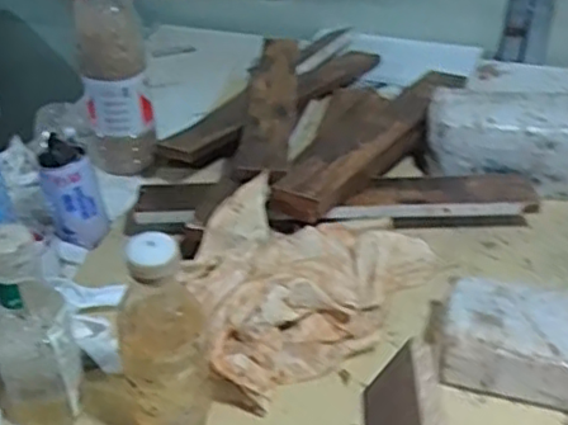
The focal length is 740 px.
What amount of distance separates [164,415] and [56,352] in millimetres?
108

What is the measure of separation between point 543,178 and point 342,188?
259 millimetres

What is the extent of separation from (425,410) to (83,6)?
2.262 feet

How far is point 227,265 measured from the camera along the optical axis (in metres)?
0.738

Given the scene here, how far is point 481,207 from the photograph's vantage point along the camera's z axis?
87.5 centimetres

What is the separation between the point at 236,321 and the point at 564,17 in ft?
2.730

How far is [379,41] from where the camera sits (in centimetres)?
130.8

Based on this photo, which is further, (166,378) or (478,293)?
(478,293)

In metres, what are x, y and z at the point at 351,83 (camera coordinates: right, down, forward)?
(0.107, -0.206, 1.212)

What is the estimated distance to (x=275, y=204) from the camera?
83.7cm

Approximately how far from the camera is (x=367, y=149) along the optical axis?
2.941ft

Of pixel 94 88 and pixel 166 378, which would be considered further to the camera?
pixel 94 88

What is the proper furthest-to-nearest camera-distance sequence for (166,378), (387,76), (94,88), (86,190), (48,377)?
(387,76), (94,88), (86,190), (48,377), (166,378)

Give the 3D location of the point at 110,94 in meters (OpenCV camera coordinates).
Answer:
(-0.227, -0.155, 0.964)

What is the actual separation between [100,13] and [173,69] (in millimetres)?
391

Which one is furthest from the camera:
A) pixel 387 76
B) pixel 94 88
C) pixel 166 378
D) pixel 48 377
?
pixel 387 76

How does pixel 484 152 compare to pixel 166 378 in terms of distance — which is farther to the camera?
pixel 484 152

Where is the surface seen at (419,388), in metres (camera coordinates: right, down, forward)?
(0.077, 0.102, 0.432)

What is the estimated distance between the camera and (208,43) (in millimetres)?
1358

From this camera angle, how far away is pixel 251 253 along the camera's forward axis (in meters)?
0.787

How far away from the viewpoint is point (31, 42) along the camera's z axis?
62.60 inches

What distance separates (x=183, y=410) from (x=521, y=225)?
0.495m

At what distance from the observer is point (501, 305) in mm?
714
